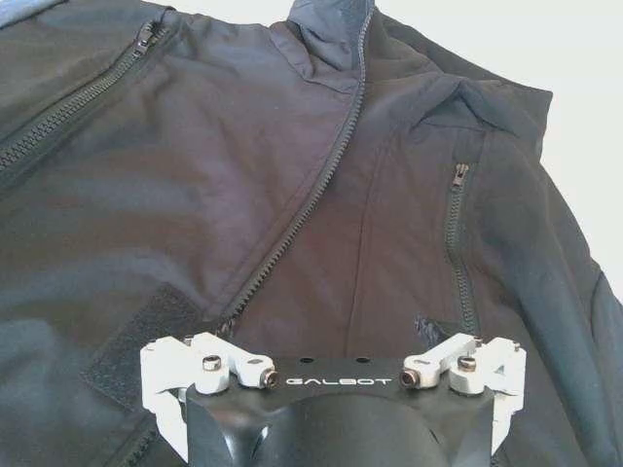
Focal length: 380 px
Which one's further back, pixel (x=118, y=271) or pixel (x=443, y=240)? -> pixel (x=443, y=240)
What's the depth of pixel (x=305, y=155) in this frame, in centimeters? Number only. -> 29.2
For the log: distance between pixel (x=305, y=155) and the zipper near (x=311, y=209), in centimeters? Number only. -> 4.6
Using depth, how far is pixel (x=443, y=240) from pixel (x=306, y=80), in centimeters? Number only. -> 17.6
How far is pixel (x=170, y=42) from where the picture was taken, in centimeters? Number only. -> 30.8
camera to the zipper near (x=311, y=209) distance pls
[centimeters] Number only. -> 27.6
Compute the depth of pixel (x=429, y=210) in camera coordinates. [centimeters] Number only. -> 30.9
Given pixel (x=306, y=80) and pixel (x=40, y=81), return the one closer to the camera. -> pixel (x=40, y=81)
